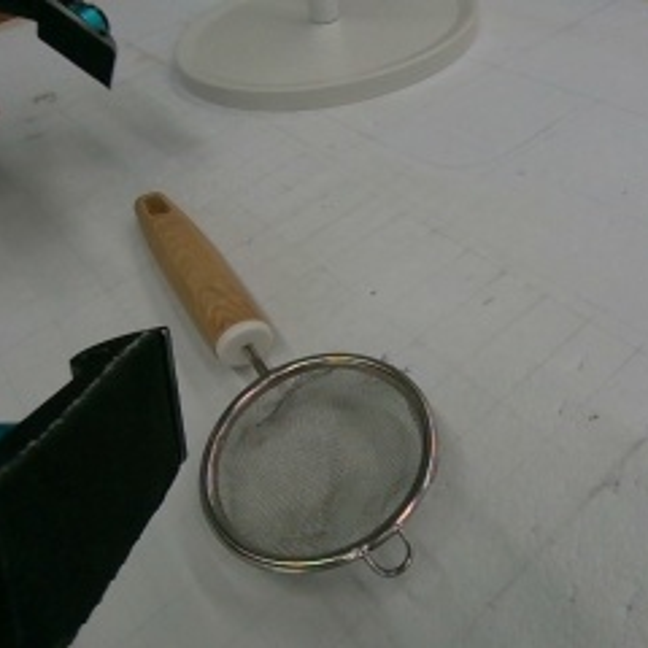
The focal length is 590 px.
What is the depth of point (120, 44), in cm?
44.5
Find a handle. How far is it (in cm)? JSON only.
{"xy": [217, 301], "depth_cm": 20.5}
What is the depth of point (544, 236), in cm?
23.9
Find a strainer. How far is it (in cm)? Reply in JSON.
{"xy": [319, 452], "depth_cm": 18.4}
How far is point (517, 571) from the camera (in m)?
0.152
